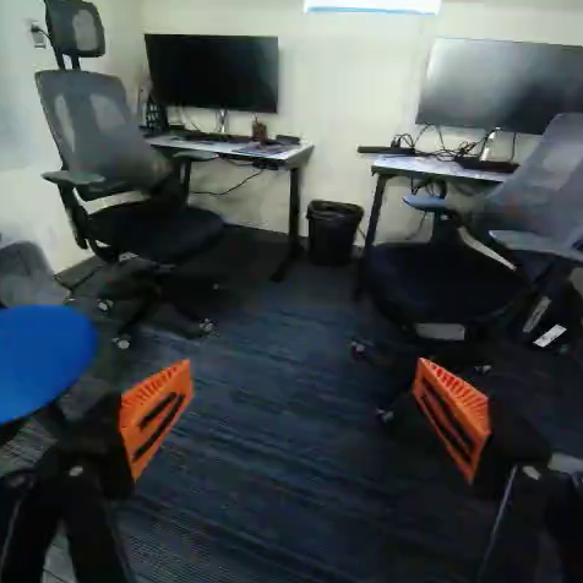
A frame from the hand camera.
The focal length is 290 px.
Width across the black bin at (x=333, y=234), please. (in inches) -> 12.6 in
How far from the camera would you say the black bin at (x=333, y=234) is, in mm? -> 2032 mm
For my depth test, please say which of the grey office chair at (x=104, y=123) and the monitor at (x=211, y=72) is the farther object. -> the monitor
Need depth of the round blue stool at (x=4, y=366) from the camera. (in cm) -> 57.1 cm
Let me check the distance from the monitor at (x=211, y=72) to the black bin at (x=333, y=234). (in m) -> 1.222 m
